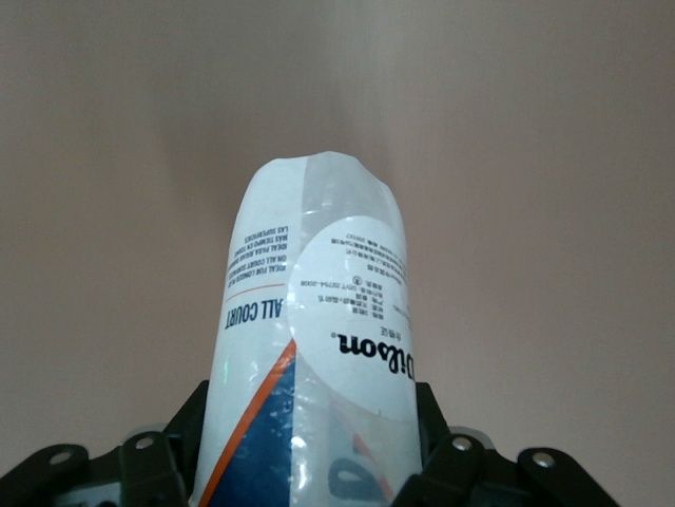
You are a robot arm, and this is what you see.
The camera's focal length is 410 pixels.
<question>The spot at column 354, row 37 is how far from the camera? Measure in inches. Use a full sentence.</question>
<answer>Measured from the camera, the spot at column 354, row 37 is 10.8 inches away.</answer>
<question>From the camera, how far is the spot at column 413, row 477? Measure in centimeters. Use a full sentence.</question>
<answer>The spot at column 413, row 477 appears at a camera distance of 9.0 centimeters.</answer>
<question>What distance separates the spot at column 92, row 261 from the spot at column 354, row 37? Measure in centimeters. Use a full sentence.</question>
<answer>As the crow flies, the spot at column 92, row 261 to the spot at column 354, row 37 is 24.5 centimeters.</answer>
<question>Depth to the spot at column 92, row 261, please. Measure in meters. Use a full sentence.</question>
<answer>From the viewpoint of this photo, the spot at column 92, row 261 is 0.298 meters away.</answer>
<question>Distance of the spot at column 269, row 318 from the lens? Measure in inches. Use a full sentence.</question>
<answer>From where the picture was taken, the spot at column 269, row 318 is about 4.7 inches away.</answer>
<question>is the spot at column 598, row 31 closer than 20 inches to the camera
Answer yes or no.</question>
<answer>yes</answer>
